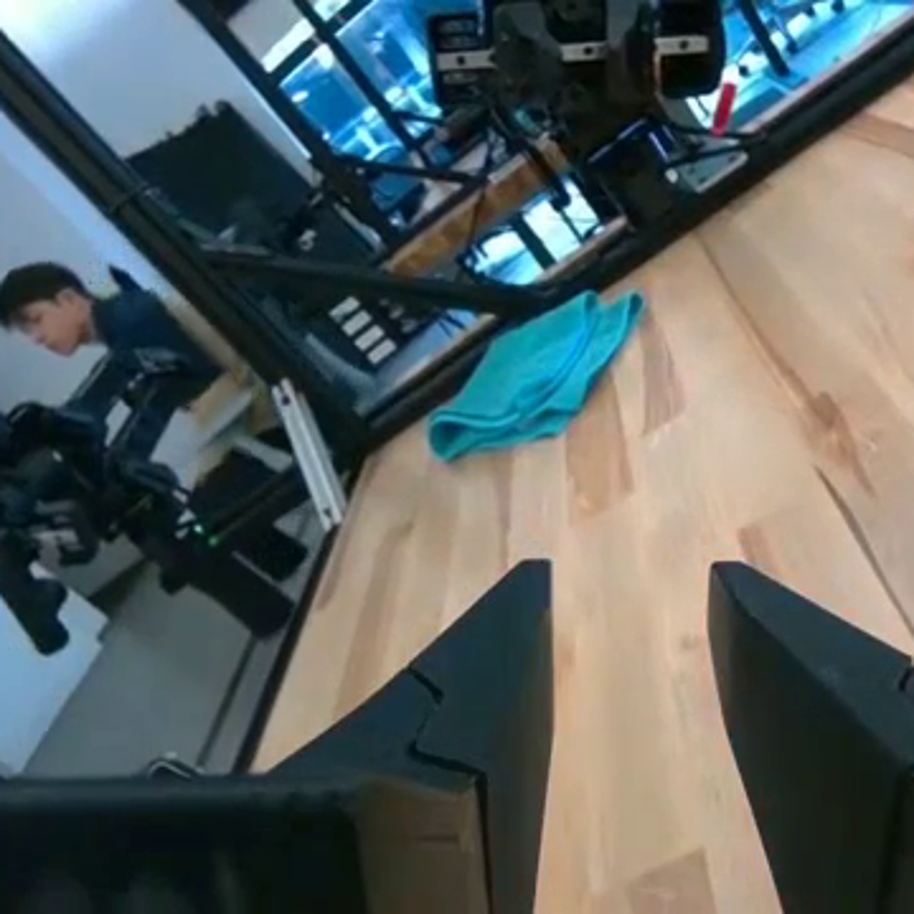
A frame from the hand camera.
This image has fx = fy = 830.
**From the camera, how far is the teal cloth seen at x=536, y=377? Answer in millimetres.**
626 mm

